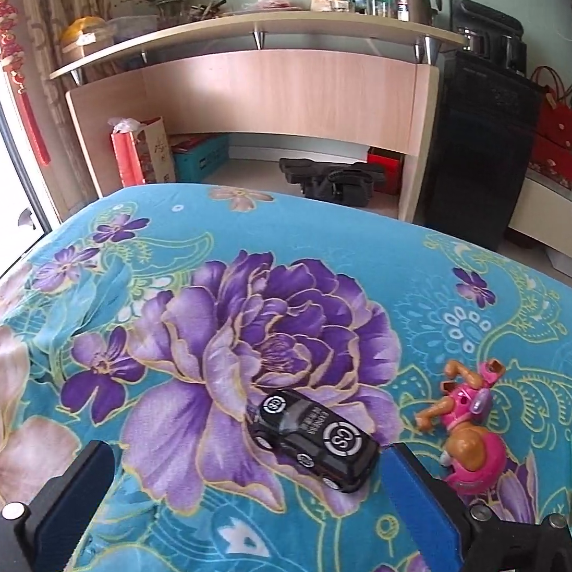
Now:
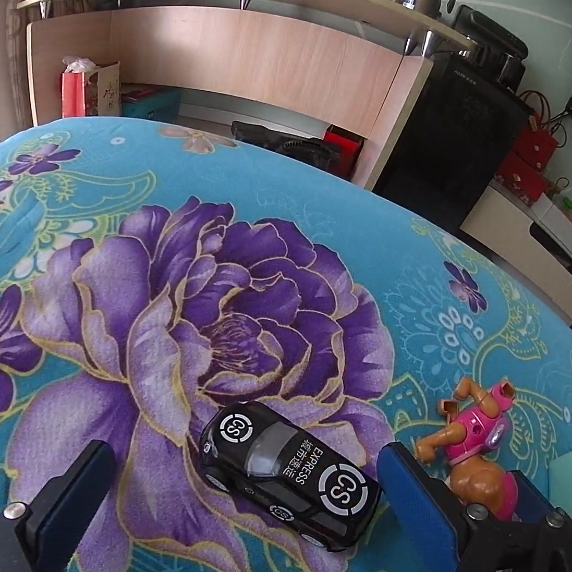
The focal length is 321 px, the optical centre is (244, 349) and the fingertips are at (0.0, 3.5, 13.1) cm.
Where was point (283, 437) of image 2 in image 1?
[302, 406]
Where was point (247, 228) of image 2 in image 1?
[284, 269]
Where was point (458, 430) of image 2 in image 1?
[447, 402]
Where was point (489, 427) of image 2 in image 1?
[473, 397]
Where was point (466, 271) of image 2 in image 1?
[475, 272]
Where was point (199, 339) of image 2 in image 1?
[252, 352]
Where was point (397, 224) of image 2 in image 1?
[409, 244]
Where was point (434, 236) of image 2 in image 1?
[445, 247]
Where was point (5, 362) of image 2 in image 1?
[119, 376]
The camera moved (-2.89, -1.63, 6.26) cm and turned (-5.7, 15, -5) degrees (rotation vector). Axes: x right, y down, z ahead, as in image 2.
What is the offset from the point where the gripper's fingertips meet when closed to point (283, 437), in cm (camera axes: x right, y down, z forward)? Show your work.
Same point in image 1: (302, 406)
Lens distortion: small
With the camera's turn undone = (302, 406) rotated by (5.7, -15, 5) degrees = (213, 374)
Shift in x = 213 - 283 = -70 px
Pixels from centre = 213 - 244 = -31 px
Depth = (focal length × move right - pixels from centre × move ahead) / shift = (321 × (-2.89) - (-31) × 6.26) / (-70) = (-927.69 - (-194.06)) / (-70) = -733.63 / (-70) = 10.5 cm
Right of the camera = (x - centre x) × depth / focal length = (283 - 244) × 10.5 / 321 = 1.3 cm
Down from the camera = (y - centre y) × depth / focal length = (437 - 349) × 10.5 / 321 = 2.9 cm
From the fingertips = (right, down, depth) - fingertips = (1.3, 2.9, 10.5) - (0.0, 3.5, 13.1) = (1.3, -0.6, -2.6) cm
Between the fingers? maybe
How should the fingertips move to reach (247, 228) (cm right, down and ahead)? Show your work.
Same point in image 1: (284, 269)
Lens distortion: small
With the camera's turn undone = (284, 269) rotated by (5.7, -15, 5) degrees = (208, 234)
Shift in x = 208 - 247 = -39 px
Pixels from centre = 208 - 244 = -36 px
Depth = (focal length × move right - pixels from centre × move ahead) / shift = (321 × (-2.89) - (-36) × 6.26) / (-39) = (-927.69 - (-225.36)) / (-39) = -702.33 / (-39) = 18.0 cm
Right of the camera ≈ 0.1 cm
Down from the camera ≈ -7.2 cm
From the fingertips = (right, down, depth) - fingertips = (0.1, -7.2, 18.0) - (0.0, 3.5, 13.1) = (0.1, -10.7, 4.9) cm
Between the fingers? no
